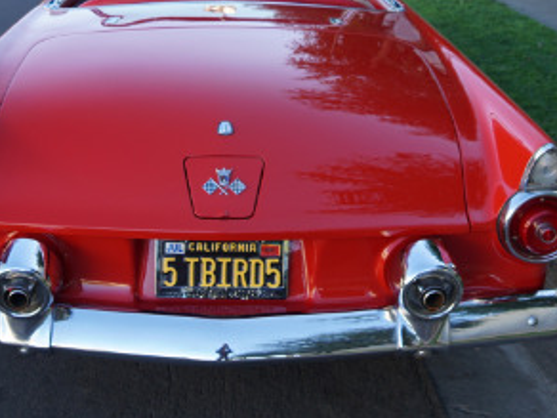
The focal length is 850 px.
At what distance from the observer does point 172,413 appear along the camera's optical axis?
9.04ft

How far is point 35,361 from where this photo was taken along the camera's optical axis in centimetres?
298

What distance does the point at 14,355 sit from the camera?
9.84ft

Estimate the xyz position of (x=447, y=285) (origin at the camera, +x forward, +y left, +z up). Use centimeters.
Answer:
(229, -44, -20)

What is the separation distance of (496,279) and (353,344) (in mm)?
487

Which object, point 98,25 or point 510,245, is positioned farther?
point 98,25

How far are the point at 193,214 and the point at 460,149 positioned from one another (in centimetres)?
79

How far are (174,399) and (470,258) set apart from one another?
1.08 metres

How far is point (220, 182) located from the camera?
2.28m

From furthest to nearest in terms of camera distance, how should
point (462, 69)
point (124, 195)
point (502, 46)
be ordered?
point (502, 46), point (462, 69), point (124, 195)

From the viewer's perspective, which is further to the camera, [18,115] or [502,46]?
[502,46]

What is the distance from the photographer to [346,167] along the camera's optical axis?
2.36m

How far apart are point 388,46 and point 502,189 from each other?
838 millimetres

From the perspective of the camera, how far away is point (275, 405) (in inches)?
111

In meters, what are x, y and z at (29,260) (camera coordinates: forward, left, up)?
(2.20, 0.65, -0.13)

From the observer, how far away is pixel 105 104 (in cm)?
251

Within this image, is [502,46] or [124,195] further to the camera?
[502,46]

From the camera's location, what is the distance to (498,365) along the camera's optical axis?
3.10m

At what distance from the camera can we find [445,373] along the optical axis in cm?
304

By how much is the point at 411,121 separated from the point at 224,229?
0.69m

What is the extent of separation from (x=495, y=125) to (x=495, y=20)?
5.67 meters

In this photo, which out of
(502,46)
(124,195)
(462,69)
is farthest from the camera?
(502,46)

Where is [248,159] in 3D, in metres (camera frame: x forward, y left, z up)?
(2.33, 0.08, 0.14)
